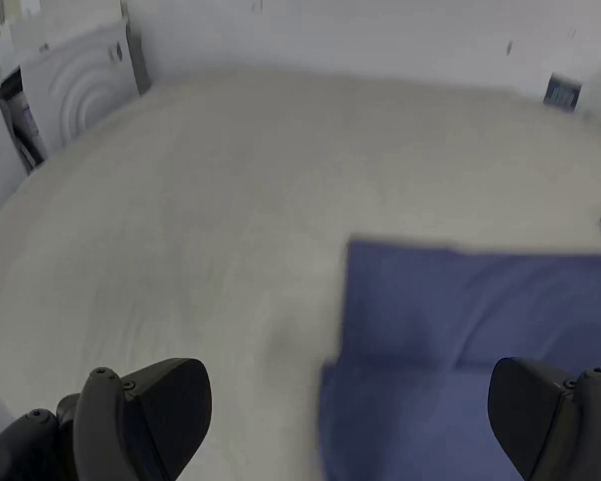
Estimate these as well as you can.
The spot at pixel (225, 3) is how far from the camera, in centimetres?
85 cm
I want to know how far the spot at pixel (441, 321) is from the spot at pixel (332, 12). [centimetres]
107 cm
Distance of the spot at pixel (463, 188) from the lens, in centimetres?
41 cm
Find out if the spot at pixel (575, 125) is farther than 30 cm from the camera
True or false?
true
